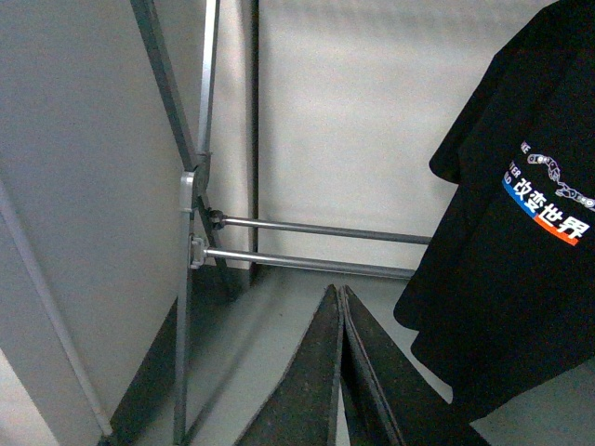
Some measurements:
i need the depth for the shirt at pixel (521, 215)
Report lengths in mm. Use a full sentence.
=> The estimated depth of the shirt at pixel (521, 215) from the camera is 587 mm.
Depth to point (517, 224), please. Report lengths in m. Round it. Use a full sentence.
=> The distance from the camera to point (517, 224) is 0.59 m.
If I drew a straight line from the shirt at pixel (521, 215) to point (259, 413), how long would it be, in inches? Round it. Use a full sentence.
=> The actual distance between the shirt at pixel (521, 215) and point (259, 413) is close to 25 in.
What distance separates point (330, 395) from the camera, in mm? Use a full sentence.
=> The distance between the lens and point (330, 395) is 65 mm.
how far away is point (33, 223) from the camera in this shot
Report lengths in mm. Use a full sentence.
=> The camera is separated from point (33, 223) by 619 mm.
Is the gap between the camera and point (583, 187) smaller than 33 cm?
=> no
